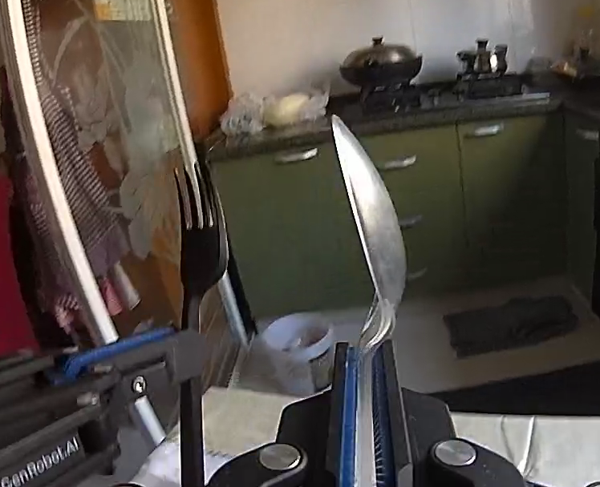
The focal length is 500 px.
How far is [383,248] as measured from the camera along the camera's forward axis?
0.142m

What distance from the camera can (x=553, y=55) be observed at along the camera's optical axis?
1.904 m

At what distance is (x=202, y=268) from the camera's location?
20.4 cm

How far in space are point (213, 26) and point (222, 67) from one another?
187 mm

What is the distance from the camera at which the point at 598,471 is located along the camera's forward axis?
0.353m

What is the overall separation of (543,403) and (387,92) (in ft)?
4.225

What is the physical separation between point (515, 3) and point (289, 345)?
5.658ft

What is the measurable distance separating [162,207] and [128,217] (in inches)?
8.60

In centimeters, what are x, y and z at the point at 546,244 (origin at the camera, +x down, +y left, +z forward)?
(0.5, -93.8, 172.6)

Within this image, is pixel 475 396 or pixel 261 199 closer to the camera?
pixel 475 396

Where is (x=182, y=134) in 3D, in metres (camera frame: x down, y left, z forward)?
(-0.352, 0.388, 1.563)

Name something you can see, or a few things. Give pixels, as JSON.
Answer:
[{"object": "clear plastic spoon", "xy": [374, 218]}]

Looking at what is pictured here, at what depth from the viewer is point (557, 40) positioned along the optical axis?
73.98 inches

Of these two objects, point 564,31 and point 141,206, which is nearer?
point 141,206

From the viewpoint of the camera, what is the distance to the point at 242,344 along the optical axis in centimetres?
186.8

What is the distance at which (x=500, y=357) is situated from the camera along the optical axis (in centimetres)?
155.2

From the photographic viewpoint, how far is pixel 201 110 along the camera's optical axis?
177.5 cm

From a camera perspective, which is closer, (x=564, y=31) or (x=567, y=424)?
(x=567, y=424)
